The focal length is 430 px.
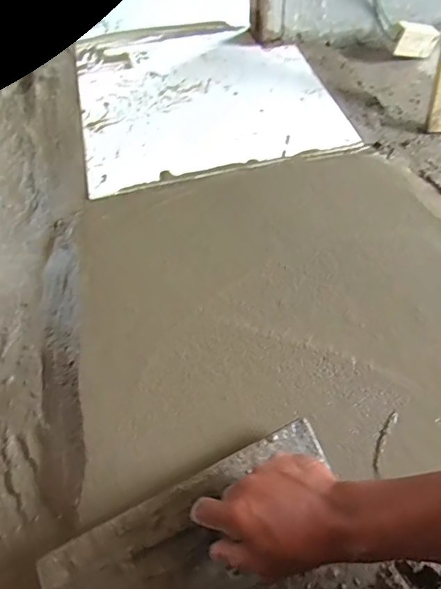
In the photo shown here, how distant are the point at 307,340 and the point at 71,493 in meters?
0.332

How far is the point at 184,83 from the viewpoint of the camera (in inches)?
35.76

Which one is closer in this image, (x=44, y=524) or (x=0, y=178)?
(x=44, y=524)

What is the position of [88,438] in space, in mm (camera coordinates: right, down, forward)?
(-153, 167, 499)

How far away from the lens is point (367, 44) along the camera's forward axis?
39.78 inches

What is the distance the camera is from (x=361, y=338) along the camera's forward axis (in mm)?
561

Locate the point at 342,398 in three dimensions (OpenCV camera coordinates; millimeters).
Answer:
(147, 125, 517)

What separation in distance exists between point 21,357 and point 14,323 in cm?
6.4

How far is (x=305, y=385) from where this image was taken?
0.528 metres

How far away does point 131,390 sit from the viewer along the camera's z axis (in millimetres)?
532

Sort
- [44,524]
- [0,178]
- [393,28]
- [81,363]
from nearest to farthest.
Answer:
[44,524] → [81,363] → [0,178] → [393,28]

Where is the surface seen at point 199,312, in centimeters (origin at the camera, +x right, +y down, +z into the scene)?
(-2.9, 2.5, 59.5)

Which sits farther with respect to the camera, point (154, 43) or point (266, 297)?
point (154, 43)

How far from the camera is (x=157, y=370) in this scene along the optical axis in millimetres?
546

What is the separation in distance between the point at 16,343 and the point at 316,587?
1.580ft

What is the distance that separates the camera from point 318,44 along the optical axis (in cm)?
99.0

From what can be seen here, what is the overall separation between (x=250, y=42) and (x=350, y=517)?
0.985m

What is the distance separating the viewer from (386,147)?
804 mm

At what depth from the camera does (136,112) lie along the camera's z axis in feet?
2.800

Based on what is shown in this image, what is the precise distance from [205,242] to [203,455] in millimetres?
312

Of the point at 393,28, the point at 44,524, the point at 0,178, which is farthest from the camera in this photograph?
the point at 393,28

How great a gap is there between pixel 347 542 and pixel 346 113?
75.4 centimetres
